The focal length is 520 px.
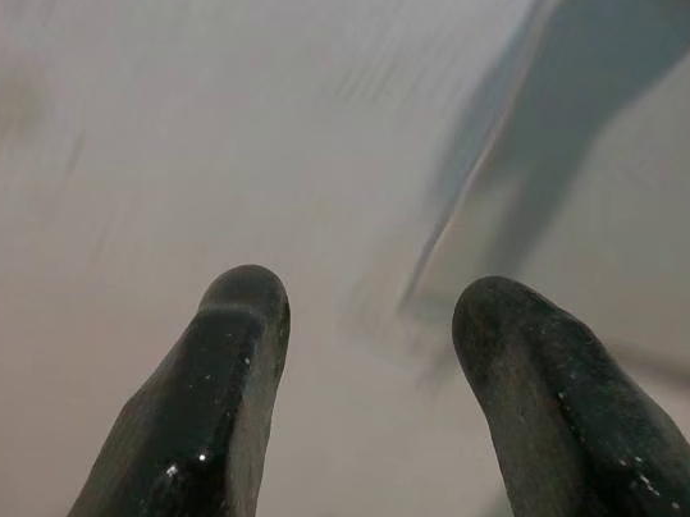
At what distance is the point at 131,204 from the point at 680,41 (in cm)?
18.2

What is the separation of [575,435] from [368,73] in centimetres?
12.9

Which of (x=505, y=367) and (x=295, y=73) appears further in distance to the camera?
(x=295, y=73)

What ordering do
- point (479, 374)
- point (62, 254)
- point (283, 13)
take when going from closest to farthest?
point (479, 374) → point (283, 13) → point (62, 254)

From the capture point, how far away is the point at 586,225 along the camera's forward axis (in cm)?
18.0

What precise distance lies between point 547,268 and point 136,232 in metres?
0.151

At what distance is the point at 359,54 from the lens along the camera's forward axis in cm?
15.8

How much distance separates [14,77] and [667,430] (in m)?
0.196

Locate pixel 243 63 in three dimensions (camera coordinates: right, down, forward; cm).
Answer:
(-3.1, -6.0, 15.8)

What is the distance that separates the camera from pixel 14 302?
0.688 ft

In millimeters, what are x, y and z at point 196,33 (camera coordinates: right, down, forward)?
(-45, -67, 154)

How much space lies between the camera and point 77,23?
15.6 cm

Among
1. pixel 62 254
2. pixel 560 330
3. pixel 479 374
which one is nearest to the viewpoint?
pixel 560 330

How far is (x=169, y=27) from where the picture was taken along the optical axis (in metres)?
0.154

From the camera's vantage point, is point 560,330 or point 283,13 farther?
point 283,13

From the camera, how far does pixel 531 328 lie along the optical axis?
77 mm

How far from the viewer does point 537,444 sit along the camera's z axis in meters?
0.071

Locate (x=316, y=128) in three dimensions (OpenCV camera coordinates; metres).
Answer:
(-0.009, -0.043, 0.171)

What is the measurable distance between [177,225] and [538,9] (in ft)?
0.451

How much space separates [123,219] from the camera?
188 mm

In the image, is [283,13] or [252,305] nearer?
[252,305]

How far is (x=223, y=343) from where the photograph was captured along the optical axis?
0.229 feet

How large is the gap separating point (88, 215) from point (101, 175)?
0.058ft
